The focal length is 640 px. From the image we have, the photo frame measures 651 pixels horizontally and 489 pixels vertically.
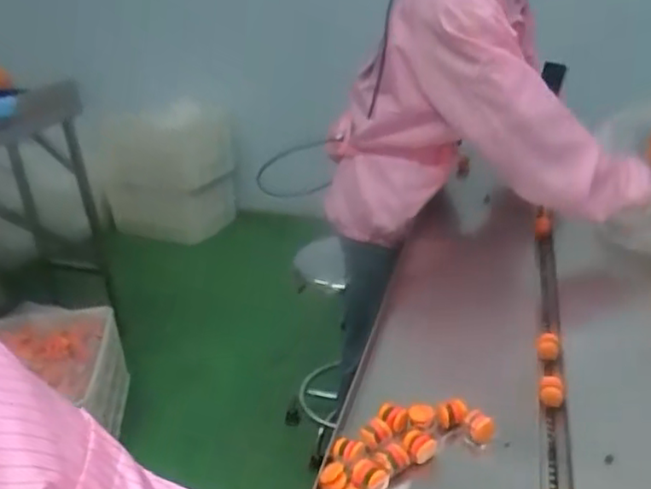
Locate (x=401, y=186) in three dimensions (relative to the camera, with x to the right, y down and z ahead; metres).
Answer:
(0.151, -0.112, 1.257)

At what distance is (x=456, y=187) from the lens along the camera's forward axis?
1.420 metres

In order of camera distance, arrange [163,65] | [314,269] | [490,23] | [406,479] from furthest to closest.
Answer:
[163,65] → [314,269] → [490,23] → [406,479]

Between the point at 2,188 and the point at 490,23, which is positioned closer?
the point at 490,23

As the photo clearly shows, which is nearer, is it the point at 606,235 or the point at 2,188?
the point at 606,235

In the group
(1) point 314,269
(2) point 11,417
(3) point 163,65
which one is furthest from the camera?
(3) point 163,65

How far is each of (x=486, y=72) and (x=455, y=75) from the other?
10.9cm

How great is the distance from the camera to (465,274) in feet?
4.062

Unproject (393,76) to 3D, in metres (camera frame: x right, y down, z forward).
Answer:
(0.126, -0.303, 1.178)

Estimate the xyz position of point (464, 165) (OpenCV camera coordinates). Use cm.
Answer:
(30.3, -17.0, 138.0)

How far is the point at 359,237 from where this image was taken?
1354 millimetres

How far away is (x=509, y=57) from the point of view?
99.1 cm

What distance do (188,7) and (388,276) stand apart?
27.13 inches

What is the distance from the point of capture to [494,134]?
3.528 feet

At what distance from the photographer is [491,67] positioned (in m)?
0.989

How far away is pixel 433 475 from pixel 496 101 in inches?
24.45

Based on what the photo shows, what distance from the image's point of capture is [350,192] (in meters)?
1.358

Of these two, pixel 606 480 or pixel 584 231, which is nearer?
pixel 584 231

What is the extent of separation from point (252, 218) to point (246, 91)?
53.72 inches

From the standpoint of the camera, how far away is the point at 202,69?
5.023ft

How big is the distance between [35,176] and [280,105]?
1.220 meters

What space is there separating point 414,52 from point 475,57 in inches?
8.55

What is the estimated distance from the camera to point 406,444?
69.8 cm
